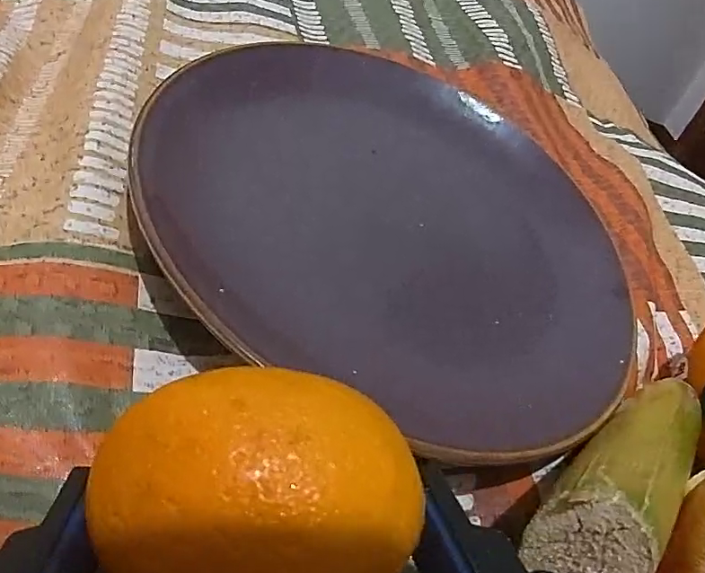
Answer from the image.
What's the camera's distance to the point at (360,8)? A rough figure will do. Tell me briefly. 328mm.
Am I right that the point at (504,123) is closer to the camera than the point at (103,113), or not? no
I want to know how far the point at (168,105) is from the camera. A rough figure will do. Answer in a sentence. Its depth is about 171mm.
What's the z-distance of the point at (360,462) from the camera? A rough figure will do. Tell me briefly. 84mm or so.
The point at (424,261) — depth? A rough figure will do. Tell me briefly. Looks like 192mm.
In the actual world, the point at (504,123) is how far from the point at (168,105)? A rough figure will do. Tell me briefly. approx 156mm
Estimate the distance from the camera to the point at (88,506). A rough figure will do. Tell me briefly. Roughly 81mm from the viewpoint.
Measure the straight-line distance from the point at (88,506) to the point at (103,113). A rough figure will do. Tell me briefly. approx 149mm
